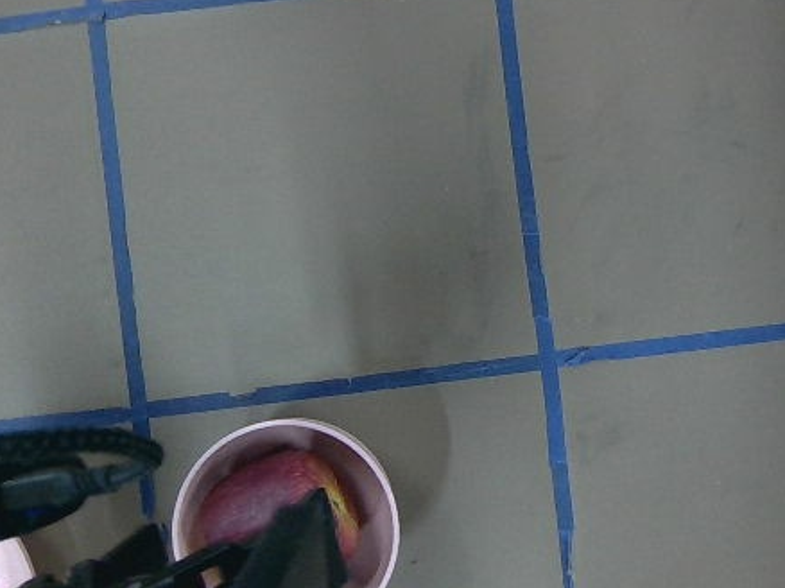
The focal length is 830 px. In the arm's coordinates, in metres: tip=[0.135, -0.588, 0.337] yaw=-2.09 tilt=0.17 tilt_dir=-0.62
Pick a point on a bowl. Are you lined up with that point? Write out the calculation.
Bowl: pixel (355, 466)
Where the gripper would land: (526, 354)
Error right in the picture ≈ -0.099 m
Error up in the picture ≈ -0.060 m
Picture right, in the arm's axes = (cos(yaw), sin(yaw)) = (cos(-2.09), sin(-2.09)) = (-0.496, -0.868)
Picture up, in the arm's axes = (-sin(yaw), cos(yaw)) = (0.868, -0.496)
Move = error right × picture right + error up × picture up = -0.099 × (-0.496, -0.868) + (-0.060) × (0.868, -0.496) = (-0.003, 0.116) m
New position = tip + move = (0.135, -0.588) + (-0.003, 0.116) = (0.132, -0.472) m
Distance to move = √((-0.003)² + 0.116²) = 0.116 m
Lined up (within 0.02 m)? 0.116 ≥ 0.02, so no
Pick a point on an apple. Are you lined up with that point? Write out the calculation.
Apple: pixel (237, 511)
Where the gripper would land: (526, 354)
Error right in the picture ≈ -0.159 m
Error up in the picture ≈ -0.078 m
Picture right, in the arm's axes = (cos(yaw), sin(yaw)) = (cos(-2.09), sin(-2.09)) = (-0.496, -0.868)
Picture up, in the arm's axes = (-sin(yaw), cos(yaw)) = (0.868, -0.496)
Move = error right × picture right + error up × picture up = -0.159 × (-0.496, -0.868) + (-0.078) × (0.868, -0.496) = (0.011, 0.177) m
New position = tip + move = (0.135, -0.588) + (0.011, 0.177) = (0.146, -0.411) m
Distance to move = √(0.011² + 0.177²) = 0.177 m
Lined up (within 0.02 m)? 0.177 ≥ 0.02, so no
